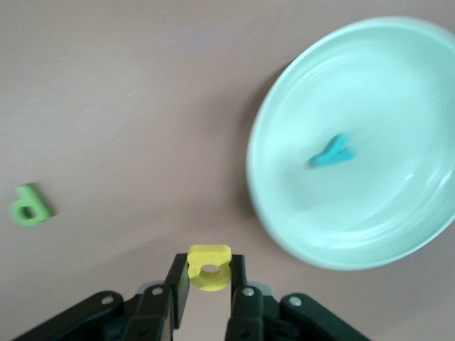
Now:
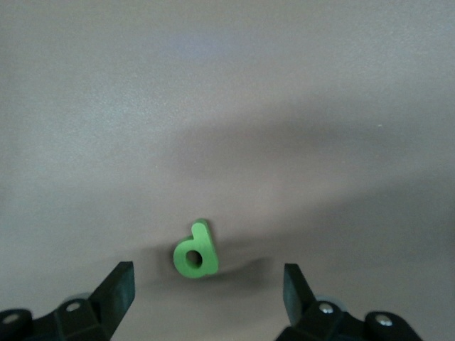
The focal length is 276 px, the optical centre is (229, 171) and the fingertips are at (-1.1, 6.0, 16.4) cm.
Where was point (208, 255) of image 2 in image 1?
[38, 207]
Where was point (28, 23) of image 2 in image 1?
out of view
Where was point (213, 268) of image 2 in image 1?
[45, 216]
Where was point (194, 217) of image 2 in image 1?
[23, 182]
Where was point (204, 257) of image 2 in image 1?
[35, 209]
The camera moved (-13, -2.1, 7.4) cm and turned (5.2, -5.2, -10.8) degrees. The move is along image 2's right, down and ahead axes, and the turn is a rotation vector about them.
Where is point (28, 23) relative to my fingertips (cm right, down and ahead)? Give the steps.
Same point in image 1: out of view, so can't triangulate
Depth ≈ 14.9 cm
Right of the camera ≈ -11.0 cm
Down from the camera ≈ -8.1 cm
Offset = (right, down, depth) - fingertips = (-11.0, -8.1, 14.9) - (-1.1, 6.0, 16.4) = (-9.9, -14.1, -1.5) cm
If I closed now, would that point be between the fingertips? no
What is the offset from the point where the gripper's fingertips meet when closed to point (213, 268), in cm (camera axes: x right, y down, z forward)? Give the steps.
Same point in image 1: (45, 216)
Lens distortion: small
Corrected for the turn = (45, 216) rotated by (-5.2, 5.2, 10.8) degrees = (70, 207)
Parallax in x = 70 - 213 = -143 px
Pixels from centre = 70 - 229 = -159 px
Depth = (focal length · move right - pixels from centre · move ahead) / parallax = (276 · (-13) - (-159) · 7.4) / (-143) = (-3588 - (-1176.6)) / (-143) = -2411.4 / (-143) = 16.9 cm
Right of the camera = (x - centre x) · depth / focal length = (213 - 229) · 16.9 / 276 = -1.0 cm
Down from the camera = (y - centre y) · depth / focal length = (268 - 171) · 16.9 / 276 = 5.9 cm
Offset = (right, down, depth) - fingertips = (-1.0, 5.9, 16.9) - (-1.1, 6.0, 16.4) = (0.1, -0.1, 0.5) cm
If I closed now, would that point be between the fingertips? maybe
